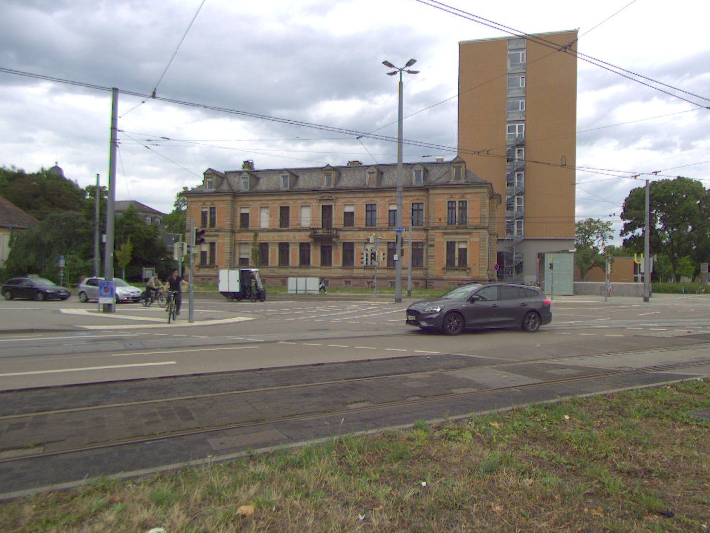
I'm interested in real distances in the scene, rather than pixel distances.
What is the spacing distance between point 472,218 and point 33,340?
144 ft

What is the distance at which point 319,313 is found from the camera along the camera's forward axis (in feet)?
66.1

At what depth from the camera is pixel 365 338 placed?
39.1 ft

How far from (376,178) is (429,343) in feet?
148

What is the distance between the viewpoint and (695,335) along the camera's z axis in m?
12.7

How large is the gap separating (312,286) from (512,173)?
1746 inches

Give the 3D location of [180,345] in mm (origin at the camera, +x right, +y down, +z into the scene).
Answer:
(-3698, 1619, 10651)

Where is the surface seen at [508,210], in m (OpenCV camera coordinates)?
(24.06, -8.42, 75.45)

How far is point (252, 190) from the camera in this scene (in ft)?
191

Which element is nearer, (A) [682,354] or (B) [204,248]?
(A) [682,354]

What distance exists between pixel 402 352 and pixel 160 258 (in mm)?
65291

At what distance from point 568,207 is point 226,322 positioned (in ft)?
224

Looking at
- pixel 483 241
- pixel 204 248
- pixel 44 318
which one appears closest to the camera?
pixel 44 318

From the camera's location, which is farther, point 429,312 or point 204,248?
point 204,248

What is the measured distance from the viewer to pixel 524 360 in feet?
29.4

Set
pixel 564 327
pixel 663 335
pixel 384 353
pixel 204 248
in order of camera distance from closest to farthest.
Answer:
pixel 384 353
pixel 663 335
pixel 564 327
pixel 204 248

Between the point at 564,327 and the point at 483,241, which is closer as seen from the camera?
the point at 564,327

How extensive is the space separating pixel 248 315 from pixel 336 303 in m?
6.99

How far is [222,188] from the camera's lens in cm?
5837

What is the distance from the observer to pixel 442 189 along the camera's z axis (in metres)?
51.0

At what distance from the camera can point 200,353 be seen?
931cm

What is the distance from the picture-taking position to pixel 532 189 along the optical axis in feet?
244

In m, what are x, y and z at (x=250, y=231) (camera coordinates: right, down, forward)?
(-12.19, -4.00, 58.55)
